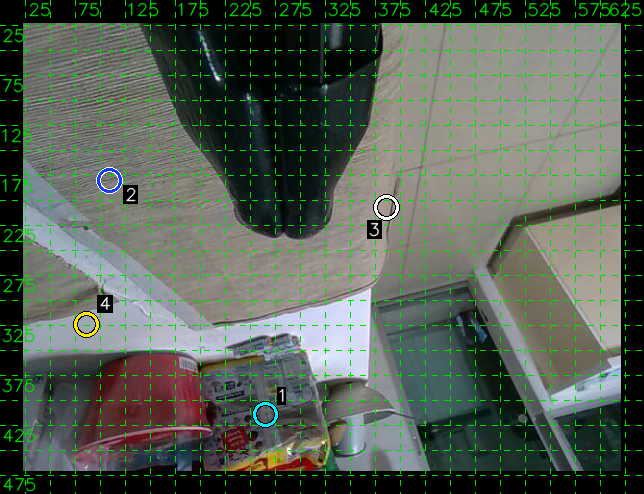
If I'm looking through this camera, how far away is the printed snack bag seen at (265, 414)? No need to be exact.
452 millimetres.
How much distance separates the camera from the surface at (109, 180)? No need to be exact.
206 millimetres.
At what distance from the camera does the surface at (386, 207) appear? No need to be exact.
313 millimetres.
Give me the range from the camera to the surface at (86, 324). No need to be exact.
338 millimetres.
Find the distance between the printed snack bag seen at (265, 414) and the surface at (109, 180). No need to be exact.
347 millimetres.
